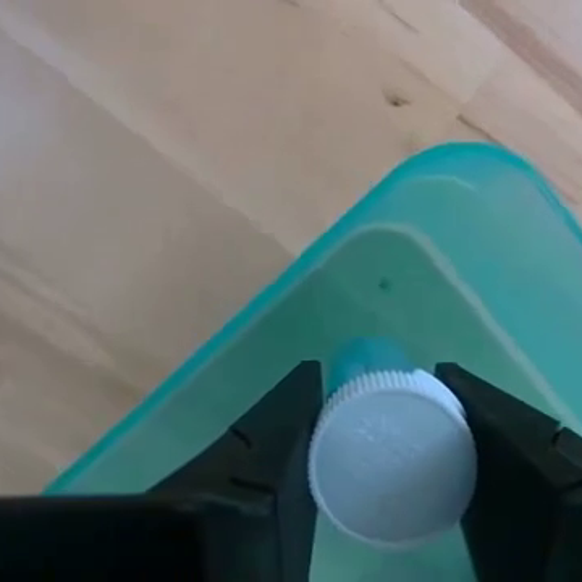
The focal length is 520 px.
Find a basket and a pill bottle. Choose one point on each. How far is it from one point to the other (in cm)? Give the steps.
Basket: pixel (569, 307), depth ≈ 16.4 cm
Pill bottle: pixel (393, 456), depth ≈ 7.9 cm
Offset in the image plane ≈ 6.8 cm
Depth offset = 16.4 − 7.9 = 8.5 cm
Total distance = √(offset in the image plane² + depth offset²) = √(6.8² + 8.5²) = 10.9 cm
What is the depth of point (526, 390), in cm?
16.5
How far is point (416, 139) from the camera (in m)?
0.155
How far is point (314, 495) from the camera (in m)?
0.082
